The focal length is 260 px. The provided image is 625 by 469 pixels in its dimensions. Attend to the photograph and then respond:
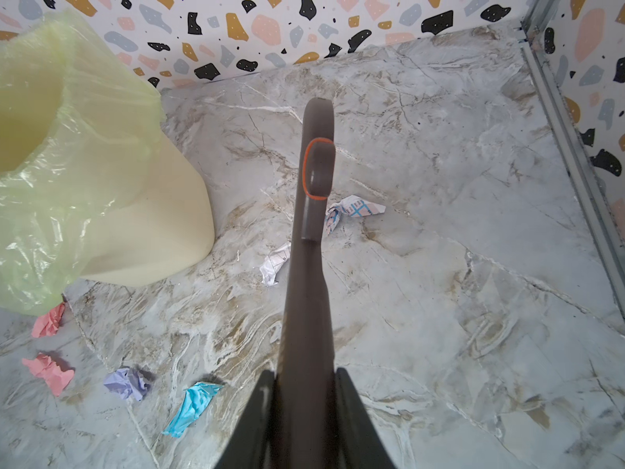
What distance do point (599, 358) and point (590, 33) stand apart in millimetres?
438

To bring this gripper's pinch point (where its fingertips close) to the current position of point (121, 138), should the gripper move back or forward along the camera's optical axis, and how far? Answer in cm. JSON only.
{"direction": "forward", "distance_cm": 15.0}

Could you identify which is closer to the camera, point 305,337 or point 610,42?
point 305,337

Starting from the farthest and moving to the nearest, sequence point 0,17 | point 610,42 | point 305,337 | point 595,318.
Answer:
point 0,17 > point 610,42 > point 595,318 > point 305,337

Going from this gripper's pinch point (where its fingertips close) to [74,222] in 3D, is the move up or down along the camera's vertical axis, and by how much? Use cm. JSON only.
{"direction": "up", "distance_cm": 6.0}

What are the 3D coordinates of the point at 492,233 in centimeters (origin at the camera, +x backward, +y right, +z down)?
(-36.6, 24.4, -0.1)

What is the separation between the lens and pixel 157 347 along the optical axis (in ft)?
1.325

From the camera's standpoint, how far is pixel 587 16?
41.2 centimetres

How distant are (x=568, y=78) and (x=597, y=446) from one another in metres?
0.498

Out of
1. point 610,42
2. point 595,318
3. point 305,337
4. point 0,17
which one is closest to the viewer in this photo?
point 305,337

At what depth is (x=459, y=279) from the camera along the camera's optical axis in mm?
354

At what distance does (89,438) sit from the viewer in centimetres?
37.7

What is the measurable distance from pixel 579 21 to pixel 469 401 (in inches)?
22.05

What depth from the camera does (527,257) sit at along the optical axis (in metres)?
0.349

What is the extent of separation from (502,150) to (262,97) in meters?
0.442

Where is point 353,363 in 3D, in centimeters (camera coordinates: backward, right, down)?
(-34.4, 5.2, 15.6)

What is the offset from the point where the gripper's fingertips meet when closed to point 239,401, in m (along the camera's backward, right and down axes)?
(-0.260, -0.095, 0.161)

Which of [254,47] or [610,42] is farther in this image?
[254,47]

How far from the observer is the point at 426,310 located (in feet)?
1.146

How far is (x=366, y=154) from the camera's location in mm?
448

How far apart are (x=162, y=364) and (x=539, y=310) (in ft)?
1.687

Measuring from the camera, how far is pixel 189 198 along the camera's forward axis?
0.387m

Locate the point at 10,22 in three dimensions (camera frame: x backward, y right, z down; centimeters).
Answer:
(-50.7, -60.9, -40.2)

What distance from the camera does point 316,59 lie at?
0.580 meters

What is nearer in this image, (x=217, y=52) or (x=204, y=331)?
(x=204, y=331)

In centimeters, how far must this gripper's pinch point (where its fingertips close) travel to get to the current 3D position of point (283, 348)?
1.4

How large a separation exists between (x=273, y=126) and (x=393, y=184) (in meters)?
0.255
